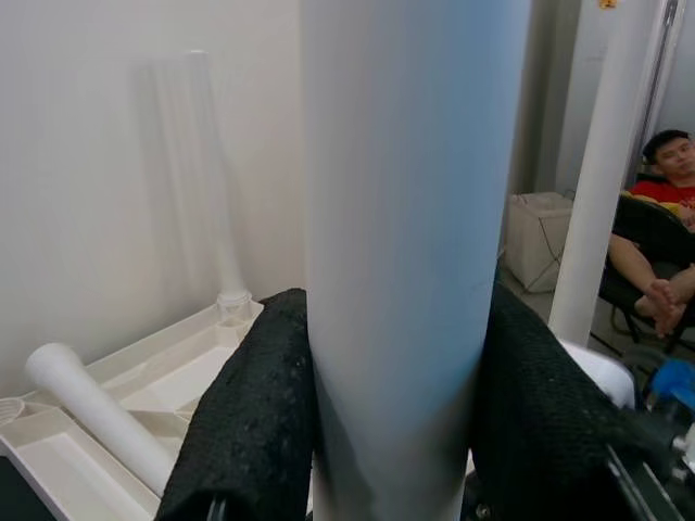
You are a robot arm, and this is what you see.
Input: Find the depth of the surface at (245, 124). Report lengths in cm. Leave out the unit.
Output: 73.5
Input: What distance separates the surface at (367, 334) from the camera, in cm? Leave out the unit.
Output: 6.3
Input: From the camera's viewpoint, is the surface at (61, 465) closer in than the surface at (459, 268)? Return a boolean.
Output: False
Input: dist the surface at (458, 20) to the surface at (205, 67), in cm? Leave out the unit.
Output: 66.0
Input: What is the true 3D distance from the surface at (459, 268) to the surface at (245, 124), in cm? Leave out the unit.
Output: 73.6
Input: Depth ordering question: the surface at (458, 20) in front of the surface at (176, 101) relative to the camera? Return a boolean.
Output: True
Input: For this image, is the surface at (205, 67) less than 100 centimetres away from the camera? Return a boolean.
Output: True
